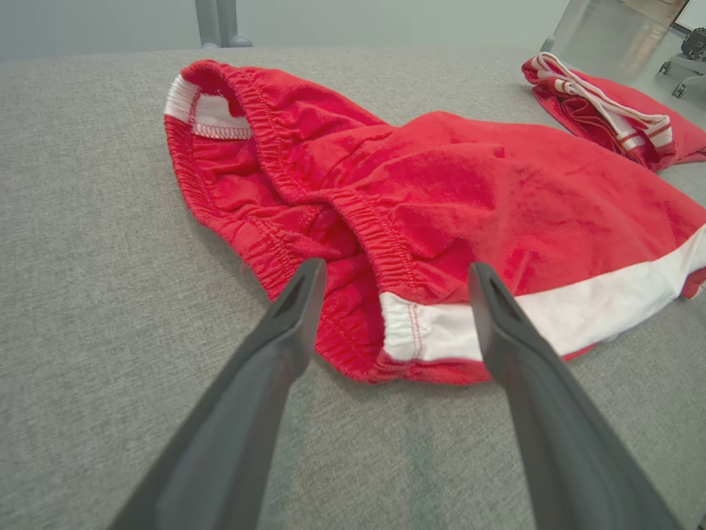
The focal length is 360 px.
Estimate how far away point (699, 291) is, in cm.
24.0
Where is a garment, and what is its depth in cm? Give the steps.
Position in the image: (436, 193)
Endpoints: (184, 197), (672, 299)
Apparent size = √((672 - 184)² + (299 - 197)²) = 499 px
Physical size ≈ 24.3 cm
Distance = focal length · physical size / apparent size = 360 · 24.3 / 499 = 17.5 cm
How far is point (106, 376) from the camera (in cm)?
12.1
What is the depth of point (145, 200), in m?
0.170
